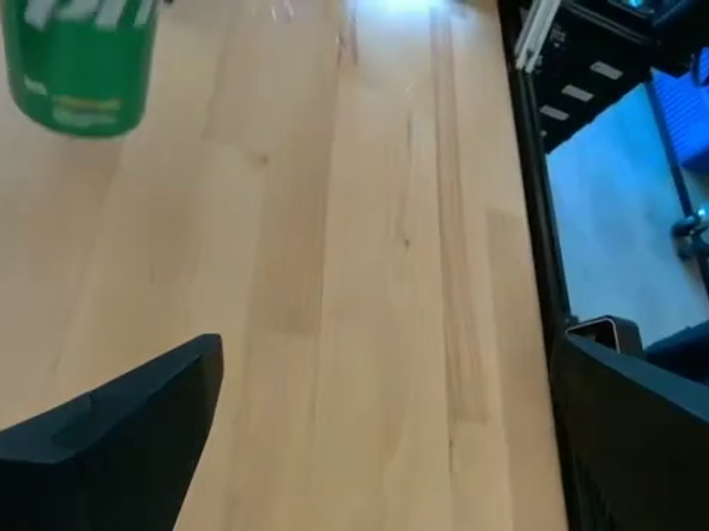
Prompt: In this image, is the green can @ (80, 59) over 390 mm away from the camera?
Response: no

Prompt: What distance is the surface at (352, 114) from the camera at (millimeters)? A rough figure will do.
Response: about 393 mm

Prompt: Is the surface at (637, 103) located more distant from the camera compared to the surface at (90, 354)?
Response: yes

